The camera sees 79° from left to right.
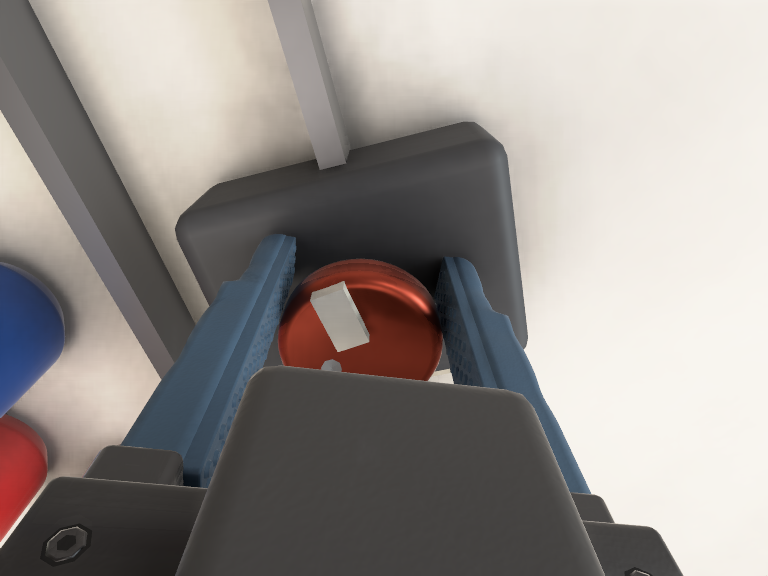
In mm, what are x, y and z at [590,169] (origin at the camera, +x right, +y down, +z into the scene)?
(90, -51, 203)

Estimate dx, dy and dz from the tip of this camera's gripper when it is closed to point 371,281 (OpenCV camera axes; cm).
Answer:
(0.2, 0.6, -3.5)

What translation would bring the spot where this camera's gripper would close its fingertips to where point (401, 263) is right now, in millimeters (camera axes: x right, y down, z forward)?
(12, -1, 0)

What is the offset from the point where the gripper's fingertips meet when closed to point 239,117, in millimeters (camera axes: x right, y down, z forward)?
(-53, -62, 23)

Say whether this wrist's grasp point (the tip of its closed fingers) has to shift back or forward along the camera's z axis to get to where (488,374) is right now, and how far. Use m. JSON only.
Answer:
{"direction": "back", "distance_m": 0.060}

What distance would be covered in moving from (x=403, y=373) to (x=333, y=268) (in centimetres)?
4.0

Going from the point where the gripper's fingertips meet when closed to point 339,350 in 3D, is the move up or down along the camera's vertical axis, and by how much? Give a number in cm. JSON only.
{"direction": "down", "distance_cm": 2.6}

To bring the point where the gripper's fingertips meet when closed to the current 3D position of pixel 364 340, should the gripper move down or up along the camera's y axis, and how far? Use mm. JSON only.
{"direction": "down", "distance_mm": 23}

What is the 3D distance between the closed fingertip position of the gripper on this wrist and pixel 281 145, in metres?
0.07

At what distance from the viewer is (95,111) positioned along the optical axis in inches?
7.45

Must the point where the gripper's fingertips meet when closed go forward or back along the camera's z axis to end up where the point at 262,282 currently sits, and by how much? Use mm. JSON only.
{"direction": "back", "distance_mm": 40}

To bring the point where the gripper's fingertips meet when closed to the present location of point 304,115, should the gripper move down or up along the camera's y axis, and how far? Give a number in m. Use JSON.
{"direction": "up", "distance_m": 0.052}

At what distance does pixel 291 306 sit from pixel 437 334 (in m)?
0.04

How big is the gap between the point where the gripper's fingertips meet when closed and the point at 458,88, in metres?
0.08

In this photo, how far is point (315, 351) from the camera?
144mm

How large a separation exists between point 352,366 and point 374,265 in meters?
0.03

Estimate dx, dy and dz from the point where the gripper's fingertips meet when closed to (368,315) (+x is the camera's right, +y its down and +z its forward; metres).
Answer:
(0.001, 0.016, -0.030)

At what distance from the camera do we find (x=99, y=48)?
0.18 m

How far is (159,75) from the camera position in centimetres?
18.3

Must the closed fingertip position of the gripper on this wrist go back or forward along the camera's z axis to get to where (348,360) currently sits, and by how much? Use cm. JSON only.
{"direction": "back", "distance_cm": 2.2}
